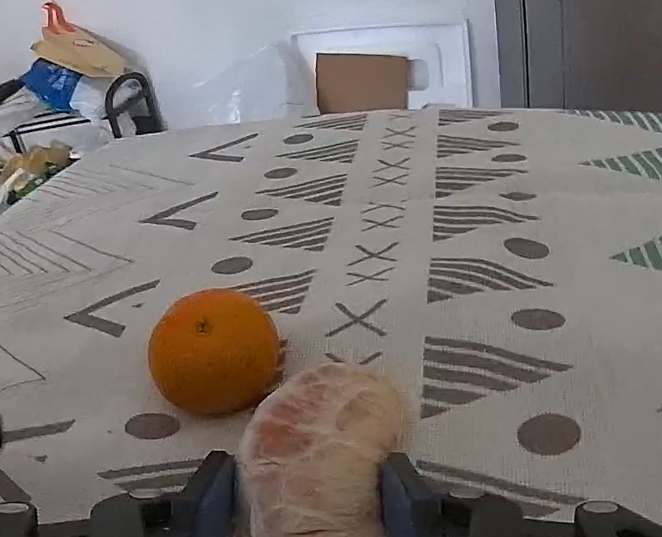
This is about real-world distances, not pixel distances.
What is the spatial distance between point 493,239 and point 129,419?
0.524 ft

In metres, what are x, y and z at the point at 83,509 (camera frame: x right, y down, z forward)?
(-0.075, 0.072, 0.168)

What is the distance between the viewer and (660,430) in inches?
6.32

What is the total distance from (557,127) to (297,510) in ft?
0.998

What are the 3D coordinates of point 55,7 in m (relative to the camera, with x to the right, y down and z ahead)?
(-0.819, -0.805, 1.644)

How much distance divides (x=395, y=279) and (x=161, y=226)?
14.0cm

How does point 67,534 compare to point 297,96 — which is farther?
point 297,96

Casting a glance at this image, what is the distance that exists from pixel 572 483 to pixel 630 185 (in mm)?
178

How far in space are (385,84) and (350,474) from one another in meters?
1.518

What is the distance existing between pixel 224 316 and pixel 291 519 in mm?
87

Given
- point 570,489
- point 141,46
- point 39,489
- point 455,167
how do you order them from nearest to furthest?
1. point 570,489
2. point 39,489
3. point 455,167
4. point 141,46

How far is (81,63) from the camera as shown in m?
1.583

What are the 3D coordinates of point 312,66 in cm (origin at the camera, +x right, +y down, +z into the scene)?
(-4.7, -53.4, 159.0)

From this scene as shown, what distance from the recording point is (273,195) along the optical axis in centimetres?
32.5

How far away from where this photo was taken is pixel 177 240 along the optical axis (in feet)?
0.985

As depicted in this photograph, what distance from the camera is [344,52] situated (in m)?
1.556

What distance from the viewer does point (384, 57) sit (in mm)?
1515

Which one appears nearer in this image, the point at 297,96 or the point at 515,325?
the point at 515,325

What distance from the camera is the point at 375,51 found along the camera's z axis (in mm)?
1536

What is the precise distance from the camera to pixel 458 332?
0.208 m

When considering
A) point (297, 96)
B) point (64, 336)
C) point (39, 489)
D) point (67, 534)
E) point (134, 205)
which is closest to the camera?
point (67, 534)

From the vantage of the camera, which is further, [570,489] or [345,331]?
[345,331]

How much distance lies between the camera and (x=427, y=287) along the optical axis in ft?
0.758
